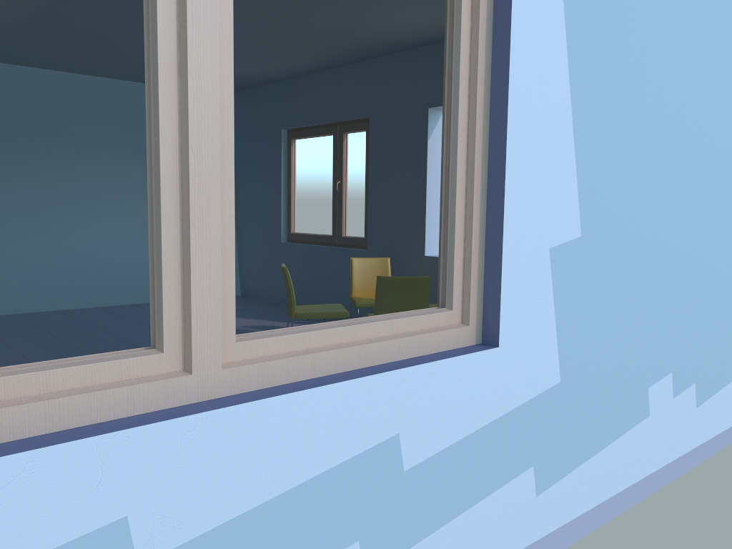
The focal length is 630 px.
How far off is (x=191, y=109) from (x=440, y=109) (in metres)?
4.46

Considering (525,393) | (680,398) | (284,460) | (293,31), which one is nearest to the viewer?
(284,460)

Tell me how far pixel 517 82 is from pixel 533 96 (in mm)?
88

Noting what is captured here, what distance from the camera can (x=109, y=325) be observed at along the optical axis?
19.3 ft

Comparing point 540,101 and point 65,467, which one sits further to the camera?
point 540,101

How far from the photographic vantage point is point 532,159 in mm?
1964

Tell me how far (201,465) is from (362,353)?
1.71ft

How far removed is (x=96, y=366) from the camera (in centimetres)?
123

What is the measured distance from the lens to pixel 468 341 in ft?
6.37

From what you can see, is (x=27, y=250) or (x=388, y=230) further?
(x=27, y=250)

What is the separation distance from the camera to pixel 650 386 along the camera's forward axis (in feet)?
8.75

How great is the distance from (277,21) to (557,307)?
11.6 ft

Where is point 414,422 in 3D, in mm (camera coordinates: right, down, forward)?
(132, 401, 1715)

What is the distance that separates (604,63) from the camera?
2.19 m

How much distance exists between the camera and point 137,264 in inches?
281

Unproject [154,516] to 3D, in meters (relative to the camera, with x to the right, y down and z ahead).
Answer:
(-0.41, 0.47, 1.24)

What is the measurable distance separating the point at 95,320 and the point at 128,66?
2.56 meters

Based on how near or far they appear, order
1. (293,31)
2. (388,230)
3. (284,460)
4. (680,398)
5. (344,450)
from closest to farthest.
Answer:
(284,460), (344,450), (680,398), (293,31), (388,230)

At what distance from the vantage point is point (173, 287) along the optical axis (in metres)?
1.32

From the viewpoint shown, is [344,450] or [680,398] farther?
[680,398]

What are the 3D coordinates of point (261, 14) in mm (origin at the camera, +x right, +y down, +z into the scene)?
(-751, -1876, 4578)

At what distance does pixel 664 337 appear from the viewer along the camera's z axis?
2.71 m

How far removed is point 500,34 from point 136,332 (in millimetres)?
4623
